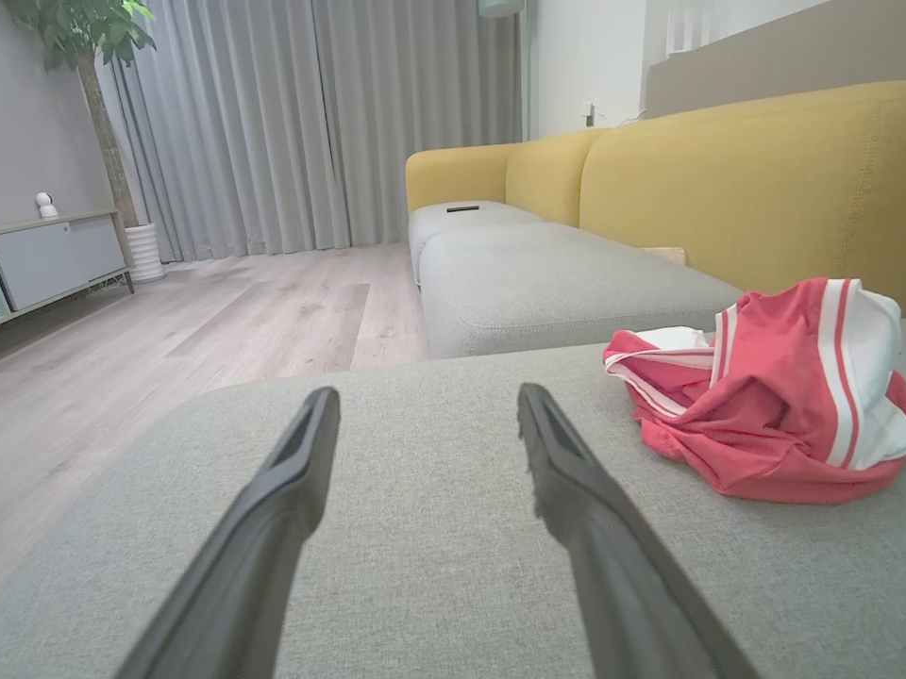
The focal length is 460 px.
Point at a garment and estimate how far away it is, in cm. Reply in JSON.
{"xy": [766, 397], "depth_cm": 26.9}
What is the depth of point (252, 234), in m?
3.814
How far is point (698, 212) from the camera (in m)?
1.010
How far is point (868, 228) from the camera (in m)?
0.664
